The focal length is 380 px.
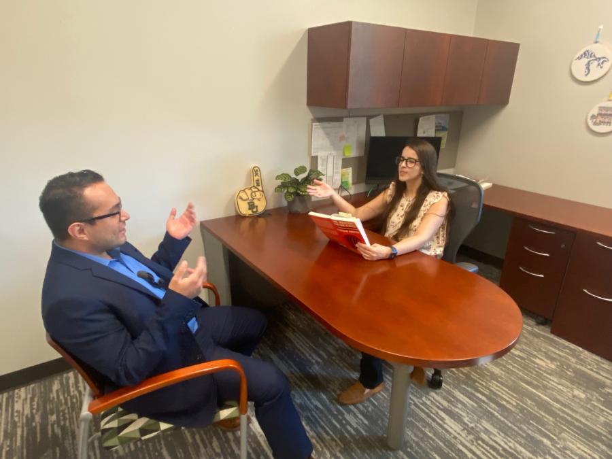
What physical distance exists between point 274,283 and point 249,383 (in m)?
0.39

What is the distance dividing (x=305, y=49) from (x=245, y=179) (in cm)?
89

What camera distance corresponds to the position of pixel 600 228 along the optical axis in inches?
89.1

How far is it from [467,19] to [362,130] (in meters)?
1.41

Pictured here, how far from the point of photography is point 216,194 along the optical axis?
7.58 ft

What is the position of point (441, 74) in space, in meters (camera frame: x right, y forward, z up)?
(0.91, 2.57, 1.04)

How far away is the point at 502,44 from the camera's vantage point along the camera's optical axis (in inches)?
112

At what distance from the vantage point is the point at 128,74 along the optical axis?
1868 millimetres

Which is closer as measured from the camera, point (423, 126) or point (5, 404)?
point (5, 404)

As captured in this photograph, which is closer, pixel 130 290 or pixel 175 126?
pixel 130 290

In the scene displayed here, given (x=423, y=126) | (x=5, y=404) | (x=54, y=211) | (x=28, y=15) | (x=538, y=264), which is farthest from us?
(x=423, y=126)

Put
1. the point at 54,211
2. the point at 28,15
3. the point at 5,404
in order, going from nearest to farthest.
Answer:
the point at 54,211 → the point at 28,15 → the point at 5,404

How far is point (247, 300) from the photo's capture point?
98.5 inches

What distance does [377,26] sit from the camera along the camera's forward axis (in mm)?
2148

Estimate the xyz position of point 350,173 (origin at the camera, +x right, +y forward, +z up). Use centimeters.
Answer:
(33, 284, 41)

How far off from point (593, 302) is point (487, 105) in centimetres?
172

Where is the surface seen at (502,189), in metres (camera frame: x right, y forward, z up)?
(1.62, 3.16, 0.33)

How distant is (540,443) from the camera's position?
67.9 inches

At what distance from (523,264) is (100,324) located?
2567 mm

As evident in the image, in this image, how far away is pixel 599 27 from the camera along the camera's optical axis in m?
2.53

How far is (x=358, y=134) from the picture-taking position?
2.78m

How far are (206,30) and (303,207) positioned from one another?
1.12 metres

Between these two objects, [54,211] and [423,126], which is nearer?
[54,211]
